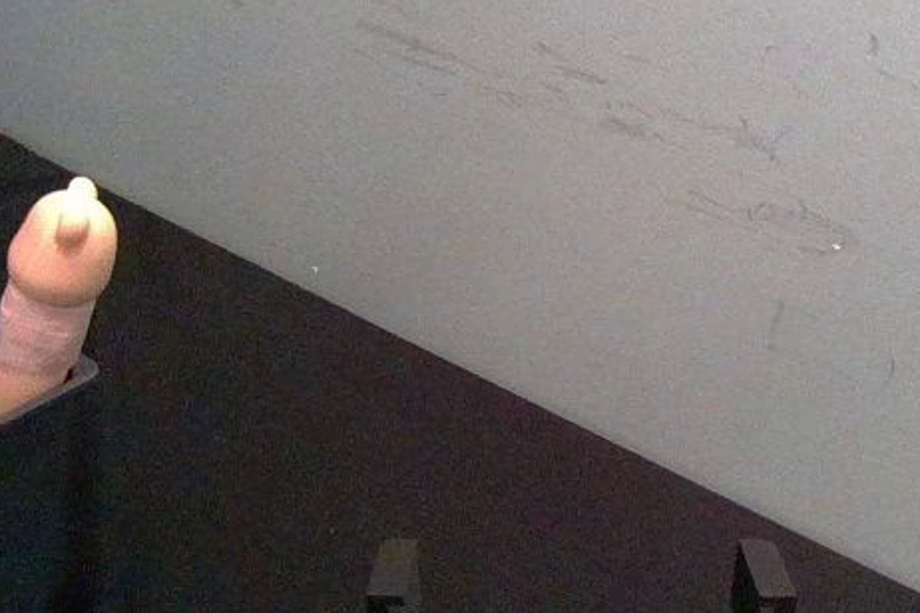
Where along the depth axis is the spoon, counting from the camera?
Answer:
0.142 meters
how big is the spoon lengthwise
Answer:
0.044 meters
